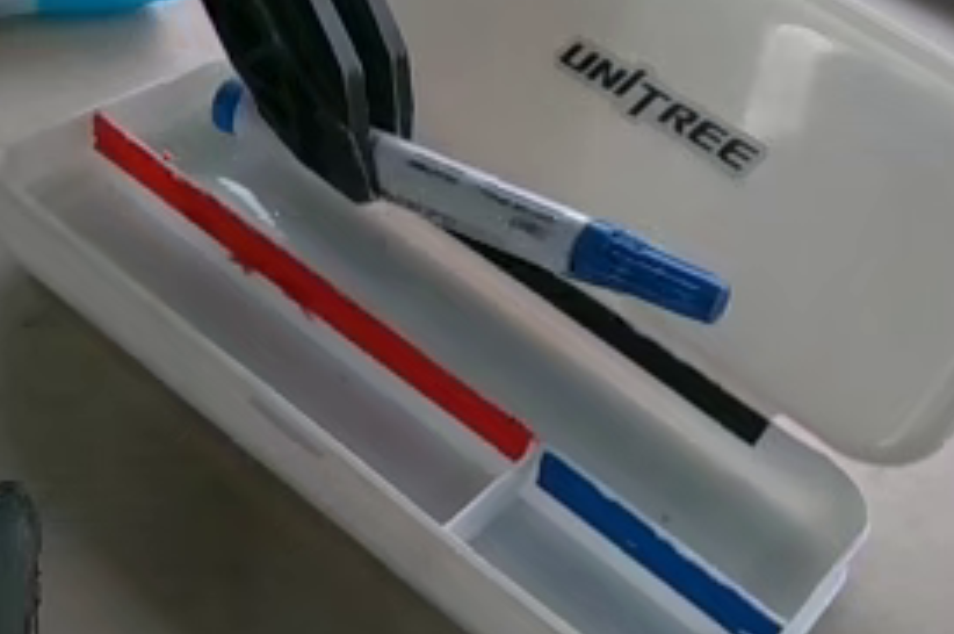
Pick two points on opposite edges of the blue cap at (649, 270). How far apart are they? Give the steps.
Actual size ≈ 3.1 cm
Edges: (577, 246), (728, 298)
Size in the image = √((728 − 577)² + (298 − 246)²) = 160 px
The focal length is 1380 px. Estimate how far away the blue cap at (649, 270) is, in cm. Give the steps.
Depth = focal length × actual size / size in the image = 1380 × 3.1 / 160 = 26.7 cm
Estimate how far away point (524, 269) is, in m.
0.32
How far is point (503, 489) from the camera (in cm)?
27.2
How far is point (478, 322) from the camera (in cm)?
31.3
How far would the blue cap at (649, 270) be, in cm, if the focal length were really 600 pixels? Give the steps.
Depth = focal length × actual size / size in the image = 600 × 3.1 / 160 = 11.6 cm
